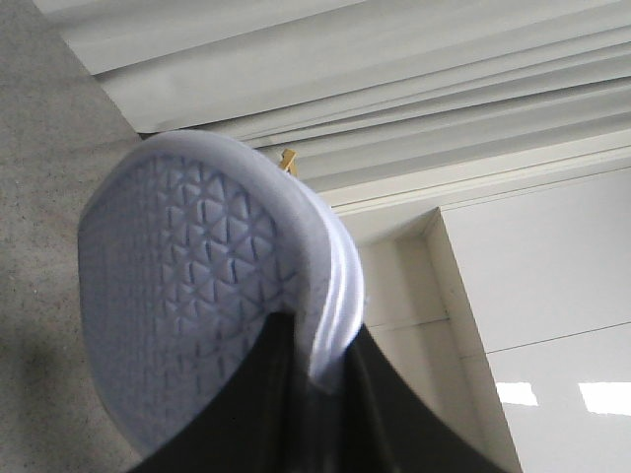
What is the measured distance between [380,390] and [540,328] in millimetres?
1505

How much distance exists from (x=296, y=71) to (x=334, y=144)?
1.053ft

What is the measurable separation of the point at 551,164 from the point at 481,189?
199 mm

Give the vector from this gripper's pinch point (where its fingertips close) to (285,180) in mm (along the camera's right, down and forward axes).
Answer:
(-8, -43, 12)

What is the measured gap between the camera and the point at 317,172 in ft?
4.09

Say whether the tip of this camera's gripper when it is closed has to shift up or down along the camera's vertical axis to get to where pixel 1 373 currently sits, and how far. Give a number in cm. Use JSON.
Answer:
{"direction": "down", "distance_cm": 9.6}

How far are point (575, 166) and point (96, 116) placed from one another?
1.24 meters

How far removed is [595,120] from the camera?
4.113 feet

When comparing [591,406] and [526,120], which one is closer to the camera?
[526,120]

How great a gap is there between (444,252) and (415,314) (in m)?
0.34

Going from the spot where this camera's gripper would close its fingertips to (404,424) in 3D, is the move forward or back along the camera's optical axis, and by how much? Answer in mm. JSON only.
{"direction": "back", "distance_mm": 43}

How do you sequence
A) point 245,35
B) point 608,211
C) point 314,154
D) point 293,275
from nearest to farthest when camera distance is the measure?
1. point 293,275
2. point 245,35
3. point 314,154
4. point 608,211

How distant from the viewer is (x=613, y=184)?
4.844 feet

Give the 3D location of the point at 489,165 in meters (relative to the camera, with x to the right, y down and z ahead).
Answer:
(0.487, -0.146, 1.371)

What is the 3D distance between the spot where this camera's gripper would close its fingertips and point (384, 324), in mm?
1819

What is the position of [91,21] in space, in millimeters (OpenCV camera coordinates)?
(-298, -260, 651)

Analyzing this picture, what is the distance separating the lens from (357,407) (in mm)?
86

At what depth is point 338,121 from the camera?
1051mm

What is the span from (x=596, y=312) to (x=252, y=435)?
1.57 m

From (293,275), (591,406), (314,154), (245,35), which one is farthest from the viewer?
(591,406)

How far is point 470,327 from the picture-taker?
152.8 cm

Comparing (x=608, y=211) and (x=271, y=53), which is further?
(x=608, y=211)

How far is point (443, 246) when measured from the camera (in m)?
1.63

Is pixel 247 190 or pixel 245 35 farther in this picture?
pixel 245 35

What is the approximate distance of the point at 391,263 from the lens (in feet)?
6.31

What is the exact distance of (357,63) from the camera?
2.731 feet

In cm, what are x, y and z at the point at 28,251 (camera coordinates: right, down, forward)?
(-27.7, 3.4, 47.2)
